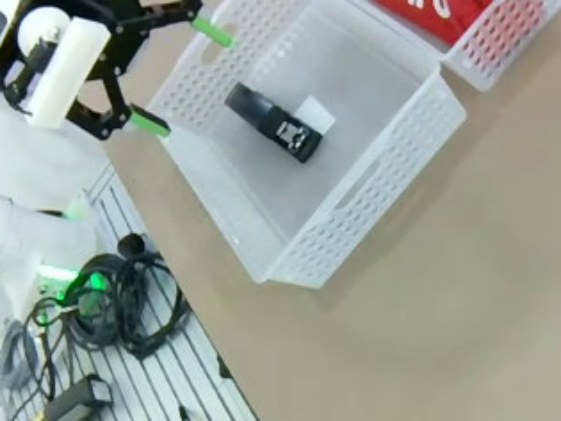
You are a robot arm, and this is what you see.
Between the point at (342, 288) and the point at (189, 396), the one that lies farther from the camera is the point at (189, 396).
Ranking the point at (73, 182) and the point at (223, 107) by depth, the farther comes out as the point at (73, 182).
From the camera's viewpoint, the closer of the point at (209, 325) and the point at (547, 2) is the point at (547, 2).
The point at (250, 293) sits 60.0cm from the camera.
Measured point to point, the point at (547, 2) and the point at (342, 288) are 28.6cm apart.
